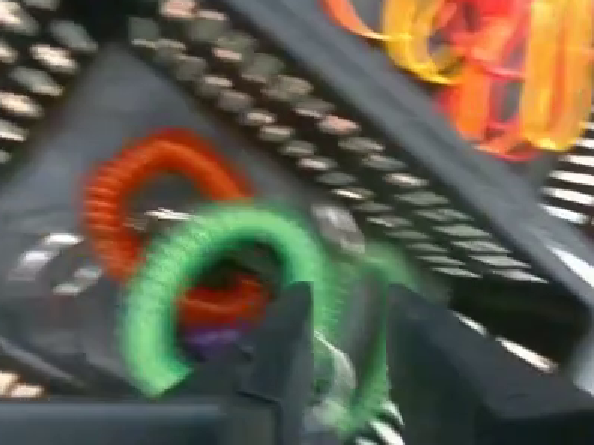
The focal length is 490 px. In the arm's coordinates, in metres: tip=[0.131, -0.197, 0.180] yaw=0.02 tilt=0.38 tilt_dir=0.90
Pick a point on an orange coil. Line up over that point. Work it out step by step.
Orange coil: at (140, 184)
Spot straight below the gripper: (313, 270)
Gap right in the image ≈ -0.049 m
Gap up in the image ≈ 0.025 m
Image right, in the arm's axes = (cos(yaw), sin(yaw)) = (cos(0.02), sin(0.02)) = (1.000, 0.020)
Image up, in the arm's axes = (-sin(yaw), cos(yaw)) = (-0.020, 1.000)
Move = gap right × image right + gap up × image up = -0.049 × (1.000, 0.020) + 0.025 × (-0.020, 1.000) = (-0.050, 0.024) m
Goal = tip + move = (0.131, -0.197) + (-0.050, 0.024) = (0.081, -0.173) m
Distance to move = √((-0.050)² + 0.024²) = 0.055 m
Lined up before the move (within 0.02 m)? 0.055 ≥ 0.02, so no
